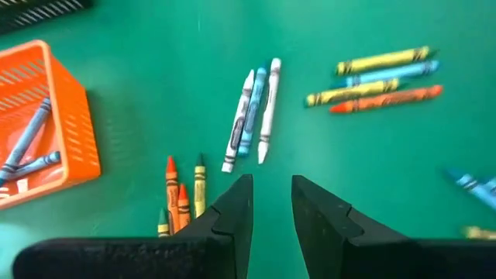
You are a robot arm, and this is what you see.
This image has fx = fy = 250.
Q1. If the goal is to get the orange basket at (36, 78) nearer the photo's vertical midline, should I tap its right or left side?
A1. left

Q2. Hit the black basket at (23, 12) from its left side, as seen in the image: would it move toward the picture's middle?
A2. yes

